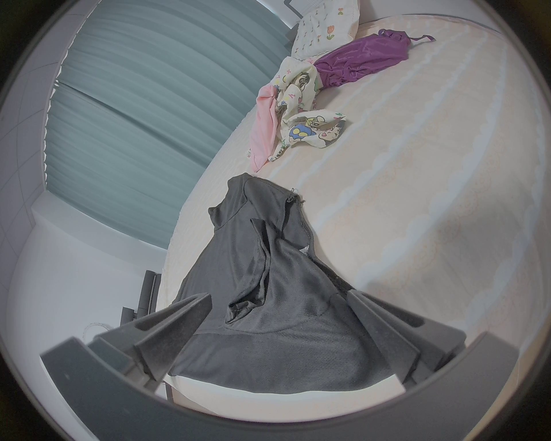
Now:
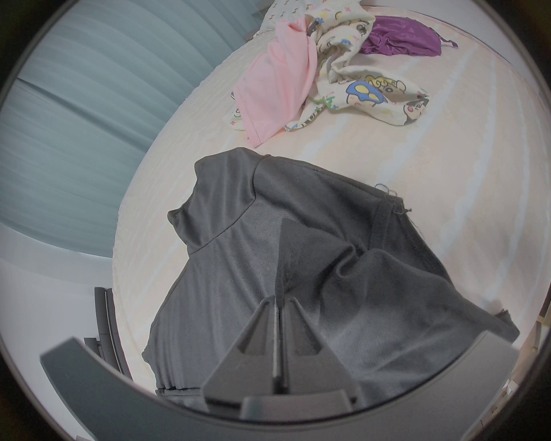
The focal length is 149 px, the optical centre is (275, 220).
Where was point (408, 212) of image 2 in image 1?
[303, 202]
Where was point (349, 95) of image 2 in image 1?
[290, 137]
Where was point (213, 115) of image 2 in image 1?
[245, 147]
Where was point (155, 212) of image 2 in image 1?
[204, 211]
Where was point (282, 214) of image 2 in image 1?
[252, 207]
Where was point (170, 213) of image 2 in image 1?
[209, 208]
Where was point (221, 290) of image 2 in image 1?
[222, 249]
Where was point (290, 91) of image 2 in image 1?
[265, 139]
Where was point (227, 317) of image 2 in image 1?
[220, 263]
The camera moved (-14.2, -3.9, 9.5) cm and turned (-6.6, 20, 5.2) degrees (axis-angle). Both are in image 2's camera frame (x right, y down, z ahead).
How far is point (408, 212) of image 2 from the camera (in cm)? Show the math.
Match in image 1: (303, 202)
Lens distortion: too large to triangulate
Depth ≈ 9.8 cm
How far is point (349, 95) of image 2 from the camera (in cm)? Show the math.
Match in image 1: (290, 137)
Lens distortion: too large to triangulate
Depth ≈ 11.4 cm
